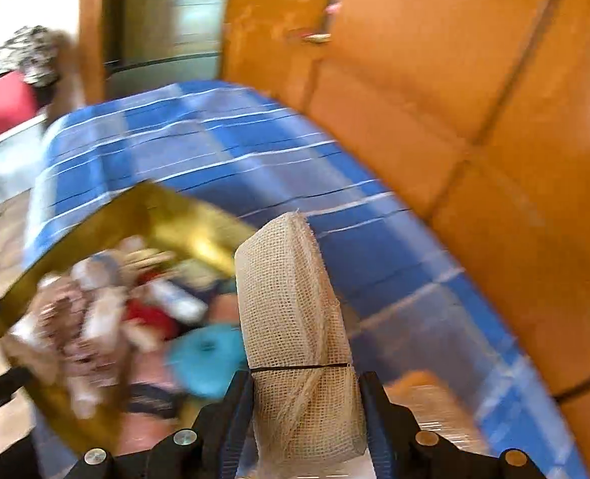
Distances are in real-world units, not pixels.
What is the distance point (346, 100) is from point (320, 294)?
21.63 inches

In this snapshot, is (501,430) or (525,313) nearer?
(501,430)

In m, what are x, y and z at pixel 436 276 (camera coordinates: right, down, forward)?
(0.199, 0.047, 0.403)

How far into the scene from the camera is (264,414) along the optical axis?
0.10 meters

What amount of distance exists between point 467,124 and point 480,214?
0.13 metres

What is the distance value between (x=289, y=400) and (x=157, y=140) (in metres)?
0.56

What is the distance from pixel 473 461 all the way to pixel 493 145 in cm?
42.0

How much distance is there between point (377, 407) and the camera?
0.08 metres

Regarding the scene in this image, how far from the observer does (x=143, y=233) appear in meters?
0.37

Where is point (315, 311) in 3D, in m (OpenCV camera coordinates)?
(0.008, 0.027, 0.113)

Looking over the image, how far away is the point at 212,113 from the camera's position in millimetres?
628

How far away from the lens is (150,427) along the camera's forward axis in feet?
0.60

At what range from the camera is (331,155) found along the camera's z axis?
56.7 centimetres

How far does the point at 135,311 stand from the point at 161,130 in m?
0.45

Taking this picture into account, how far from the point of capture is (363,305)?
0.35 meters

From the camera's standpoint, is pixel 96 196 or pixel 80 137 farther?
pixel 80 137

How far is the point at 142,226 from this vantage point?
1.237 ft

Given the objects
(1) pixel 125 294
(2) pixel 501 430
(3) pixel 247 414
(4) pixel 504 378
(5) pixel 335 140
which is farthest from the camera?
(5) pixel 335 140

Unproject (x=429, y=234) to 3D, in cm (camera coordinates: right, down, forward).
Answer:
(21.3, -1.4, 46.4)

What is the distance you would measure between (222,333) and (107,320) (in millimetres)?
97

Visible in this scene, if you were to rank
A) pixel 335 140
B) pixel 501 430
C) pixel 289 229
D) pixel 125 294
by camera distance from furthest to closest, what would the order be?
pixel 335 140
pixel 501 430
pixel 125 294
pixel 289 229

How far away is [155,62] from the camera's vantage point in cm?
271.4

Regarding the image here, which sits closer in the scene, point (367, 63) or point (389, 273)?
point (389, 273)
